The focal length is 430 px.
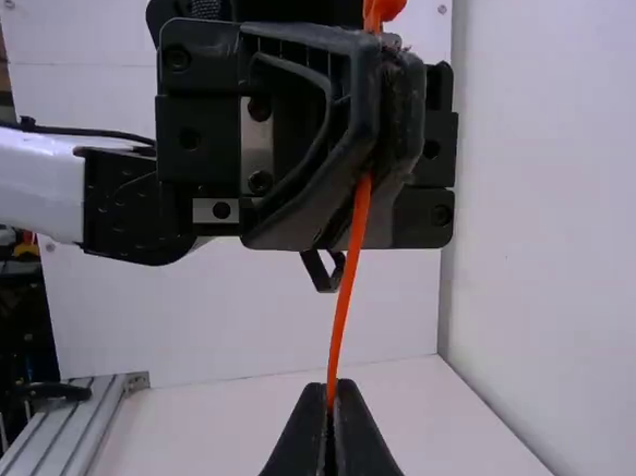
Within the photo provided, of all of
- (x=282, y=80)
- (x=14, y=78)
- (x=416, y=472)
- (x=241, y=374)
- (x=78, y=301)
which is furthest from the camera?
(x=241, y=374)

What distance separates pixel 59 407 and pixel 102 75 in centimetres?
55.7

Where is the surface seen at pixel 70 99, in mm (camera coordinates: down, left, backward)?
(-225, 402, -706)

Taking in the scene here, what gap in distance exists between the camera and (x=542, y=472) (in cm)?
60.4

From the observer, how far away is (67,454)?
2.010ft

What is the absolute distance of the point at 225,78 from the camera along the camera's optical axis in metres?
0.130

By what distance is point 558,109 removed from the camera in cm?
59.6

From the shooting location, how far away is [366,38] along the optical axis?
0.066 metres

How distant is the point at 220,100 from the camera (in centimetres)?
13.6

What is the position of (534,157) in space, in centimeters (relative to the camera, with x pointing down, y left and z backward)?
(-12.4, -33.3, -64.9)

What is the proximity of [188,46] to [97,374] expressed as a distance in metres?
0.847

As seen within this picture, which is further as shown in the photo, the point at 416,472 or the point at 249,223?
the point at 416,472

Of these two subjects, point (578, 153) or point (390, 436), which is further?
point (390, 436)

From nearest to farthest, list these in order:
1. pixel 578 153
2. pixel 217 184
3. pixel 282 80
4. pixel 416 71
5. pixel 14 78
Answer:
pixel 416 71
pixel 282 80
pixel 217 184
pixel 578 153
pixel 14 78

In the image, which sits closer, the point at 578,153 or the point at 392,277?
the point at 578,153

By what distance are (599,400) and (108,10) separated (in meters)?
0.923

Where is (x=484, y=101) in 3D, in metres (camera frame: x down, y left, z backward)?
(-0.245, -0.300, -0.761)

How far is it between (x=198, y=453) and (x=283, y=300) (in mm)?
309

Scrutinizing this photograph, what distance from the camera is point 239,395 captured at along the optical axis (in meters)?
0.809

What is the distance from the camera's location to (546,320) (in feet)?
2.095

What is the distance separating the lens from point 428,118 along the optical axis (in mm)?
154

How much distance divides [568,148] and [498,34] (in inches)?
10.28
